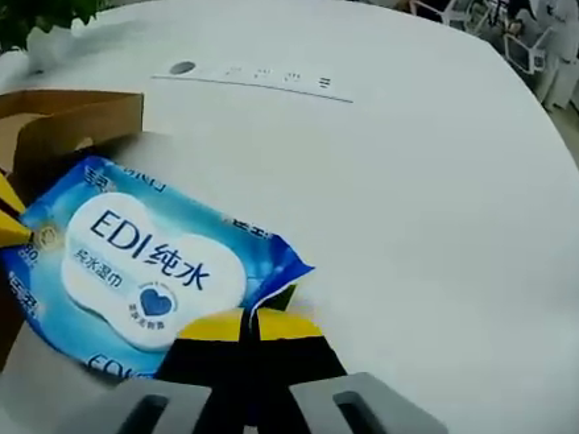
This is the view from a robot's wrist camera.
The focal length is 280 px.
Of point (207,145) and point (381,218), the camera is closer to point (381,218).
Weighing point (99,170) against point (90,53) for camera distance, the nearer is point (99,170).
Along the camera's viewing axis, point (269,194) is twenty-two centimetres out.
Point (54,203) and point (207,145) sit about sixteen centimetres from each other.
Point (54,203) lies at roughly twelve centimetres from the camera.
